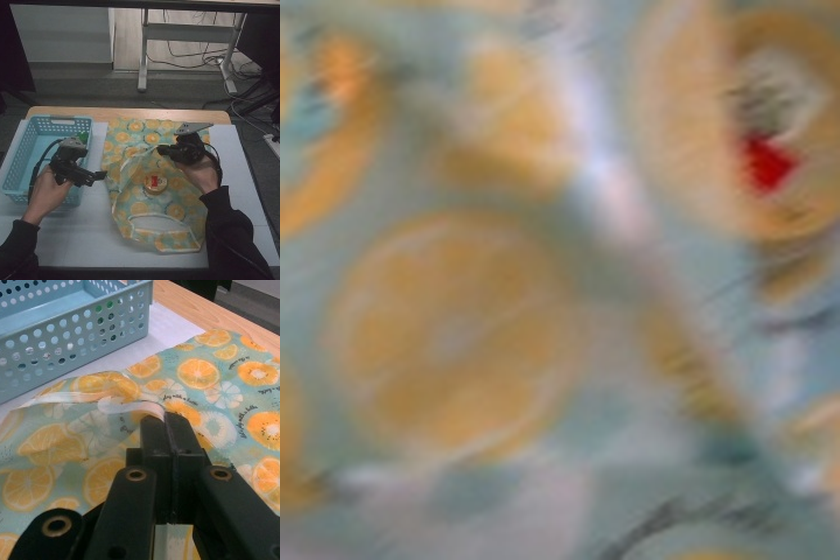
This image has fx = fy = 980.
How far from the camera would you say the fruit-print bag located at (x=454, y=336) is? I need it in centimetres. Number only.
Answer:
18.8
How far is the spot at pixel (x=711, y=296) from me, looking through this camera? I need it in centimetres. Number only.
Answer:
17.3
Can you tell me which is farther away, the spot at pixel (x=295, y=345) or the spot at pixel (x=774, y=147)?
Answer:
spot at pixel (x=774, y=147)
